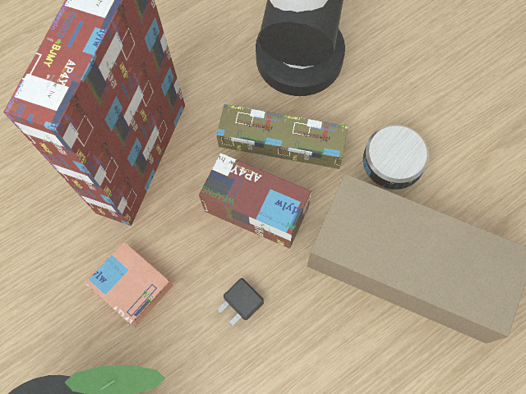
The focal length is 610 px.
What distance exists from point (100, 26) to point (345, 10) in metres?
0.472

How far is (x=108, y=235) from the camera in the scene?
821 millimetres

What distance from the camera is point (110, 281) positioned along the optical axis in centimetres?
76.9

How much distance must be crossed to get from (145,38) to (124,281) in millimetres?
302

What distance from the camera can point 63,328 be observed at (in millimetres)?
781

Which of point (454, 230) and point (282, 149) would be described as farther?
point (282, 149)

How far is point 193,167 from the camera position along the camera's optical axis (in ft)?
2.792

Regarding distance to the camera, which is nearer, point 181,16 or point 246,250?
point 246,250

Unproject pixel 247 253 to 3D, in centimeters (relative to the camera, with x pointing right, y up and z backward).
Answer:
(-2.0, -7.5, -80.9)

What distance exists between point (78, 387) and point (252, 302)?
0.307m

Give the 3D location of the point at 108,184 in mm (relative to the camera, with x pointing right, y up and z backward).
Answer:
(-176, 14, -695)

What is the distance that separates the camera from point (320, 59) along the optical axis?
0.798 meters

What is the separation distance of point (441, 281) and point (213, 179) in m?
0.302

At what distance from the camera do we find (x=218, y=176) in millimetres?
770

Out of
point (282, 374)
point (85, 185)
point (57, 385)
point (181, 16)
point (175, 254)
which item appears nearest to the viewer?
point (57, 385)

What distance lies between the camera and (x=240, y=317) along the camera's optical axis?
2.523 ft

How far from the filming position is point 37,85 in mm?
552

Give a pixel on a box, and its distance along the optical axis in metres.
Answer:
(129, 284), 0.767 metres
